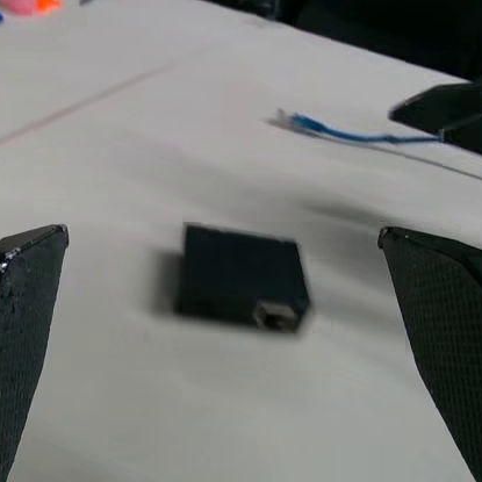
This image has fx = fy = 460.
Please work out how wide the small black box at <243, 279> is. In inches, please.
1.9 inches
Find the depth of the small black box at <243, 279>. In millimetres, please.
180 millimetres
